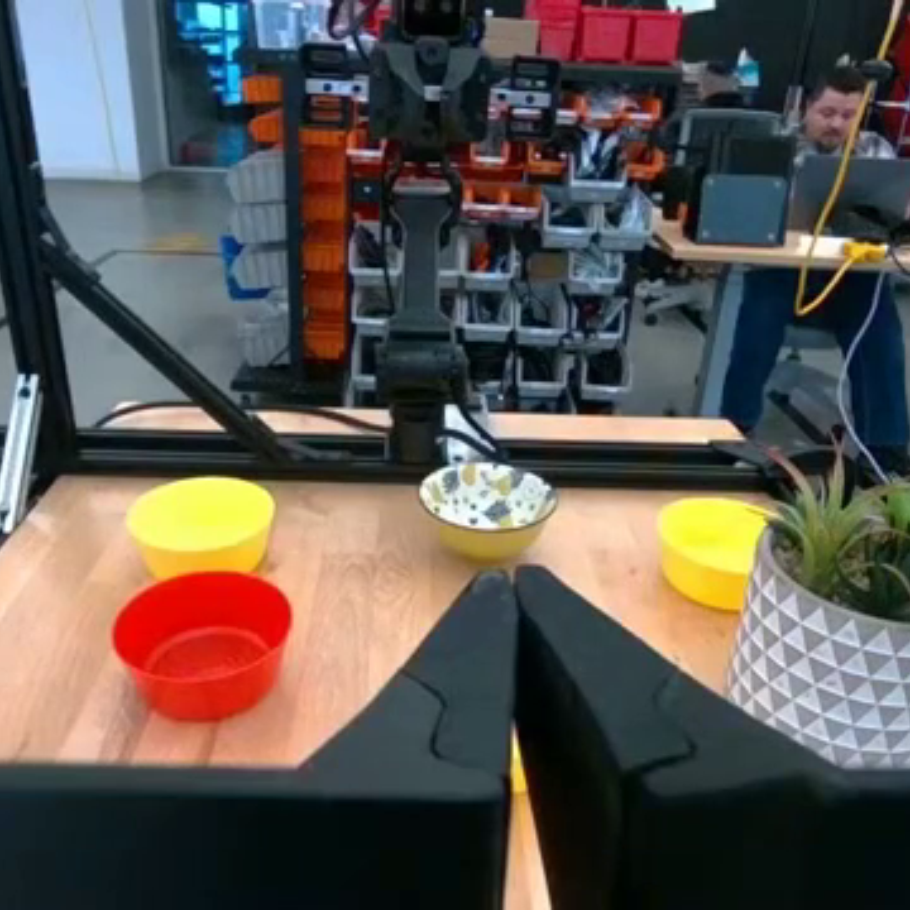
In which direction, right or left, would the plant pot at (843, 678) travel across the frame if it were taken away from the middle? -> Right.
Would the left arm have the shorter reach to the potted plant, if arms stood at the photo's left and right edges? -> No.
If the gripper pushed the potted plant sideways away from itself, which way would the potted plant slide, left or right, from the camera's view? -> Right.
